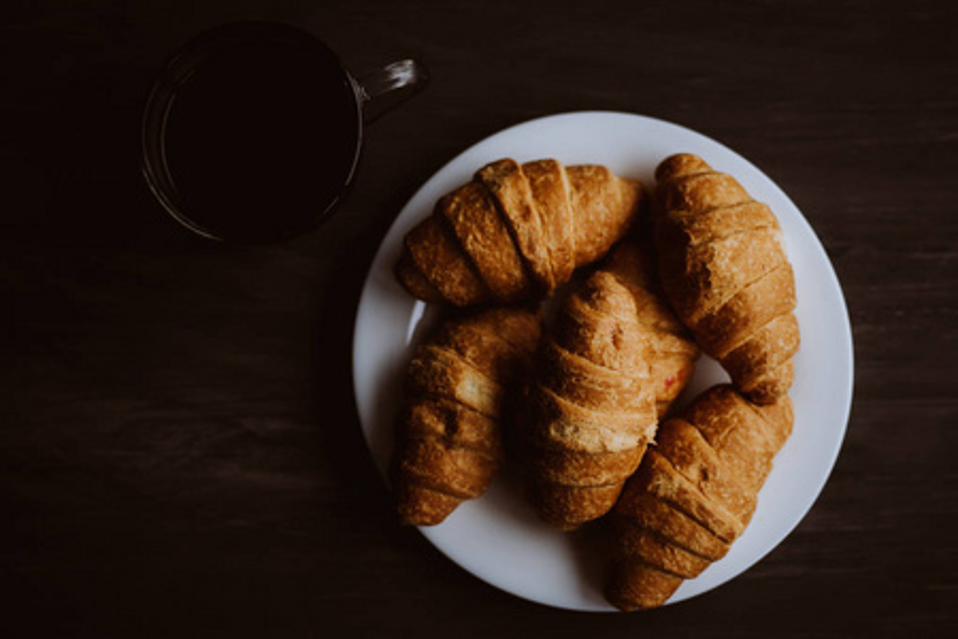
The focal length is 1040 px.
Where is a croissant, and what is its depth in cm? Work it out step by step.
Position in the image: (588, 405)
Edge pixels: (569, 529), (609, 275)
Size in the image = √((609 − 569)² + (529 − 275)²) = 257 px
True size ≈ 10.7 cm
Depth = focal length × true size ÷ size in the image = 1040 × 10.7 ÷ 257 = 43.3 cm
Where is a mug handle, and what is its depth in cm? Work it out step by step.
Position in the image: (390, 88)
Edge pixels: (360, 105), (424, 67)
Size in the image = √((424 − 360)² + (105 − 67)²) = 74 px
True size ≈ 3.2 cm
Depth = focal length × true size ÷ size in the image = 1040 × 3.2 ÷ 74 = 45.0 cm
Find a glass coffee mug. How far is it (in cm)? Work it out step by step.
Position in the image: (260, 130)
Edge pixels: (145, 177), (420, 67)
Size in the image = √((420 − 145)² + (177 − 67)²) = 296 px
True size ≈ 12.5 cm
Depth = focal length × true size ÷ size in the image = 1040 × 12.5 ÷ 296 = 43.9 cm
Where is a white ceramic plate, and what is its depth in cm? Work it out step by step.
Position in the image: (503, 505)
Edge pixels: (358, 395), (848, 339)
Size in the image = √((848 − 358)² + (395 − 339)²) = 493 px
True size ≈ 22.9 cm
Depth = focal length × true size ÷ size in the image = 1040 × 22.9 ÷ 493 = 48.3 cm
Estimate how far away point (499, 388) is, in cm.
46.0
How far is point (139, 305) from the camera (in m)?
0.518
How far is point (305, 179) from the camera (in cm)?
43.7
